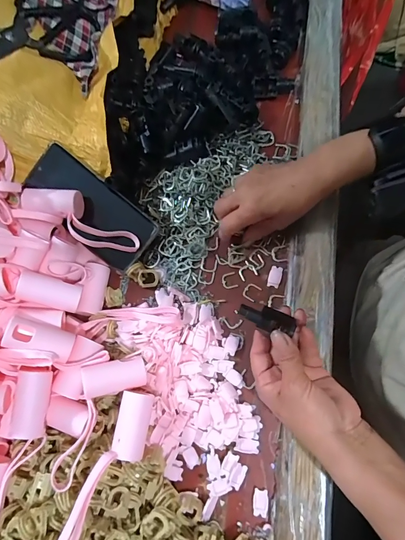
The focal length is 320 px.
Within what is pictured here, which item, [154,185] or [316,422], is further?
[154,185]

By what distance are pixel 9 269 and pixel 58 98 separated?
23.8 cm

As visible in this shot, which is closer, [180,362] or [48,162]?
[180,362]

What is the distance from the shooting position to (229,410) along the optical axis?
1.068 ft

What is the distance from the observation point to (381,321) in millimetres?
362

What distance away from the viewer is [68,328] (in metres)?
0.357

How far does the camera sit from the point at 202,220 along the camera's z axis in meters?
0.409

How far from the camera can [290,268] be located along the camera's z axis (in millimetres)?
366

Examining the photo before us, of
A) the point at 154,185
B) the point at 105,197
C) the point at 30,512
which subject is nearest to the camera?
the point at 30,512

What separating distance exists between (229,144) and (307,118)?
0.095 meters

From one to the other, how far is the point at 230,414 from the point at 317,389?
4.15 inches

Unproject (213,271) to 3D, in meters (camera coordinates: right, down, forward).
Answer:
(0.012, 0.003, 0.390)

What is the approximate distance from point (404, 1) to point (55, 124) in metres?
1.188

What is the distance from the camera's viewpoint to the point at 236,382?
1.116 ft

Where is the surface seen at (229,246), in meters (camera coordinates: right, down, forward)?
(0.032, -0.026, 0.393)

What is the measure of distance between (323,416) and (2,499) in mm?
307

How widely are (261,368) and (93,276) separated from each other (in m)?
0.219

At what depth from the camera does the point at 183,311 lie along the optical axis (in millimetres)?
373

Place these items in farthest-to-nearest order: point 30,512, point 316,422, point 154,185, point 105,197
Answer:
1. point 154,185
2. point 105,197
3. point 30,512
4. point 316,422

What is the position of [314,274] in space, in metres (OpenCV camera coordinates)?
(0.120, 0.007, 0.356)

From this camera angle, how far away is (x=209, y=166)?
0.420 metres

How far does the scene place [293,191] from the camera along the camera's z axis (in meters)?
0.328

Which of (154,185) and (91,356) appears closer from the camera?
(91,356)
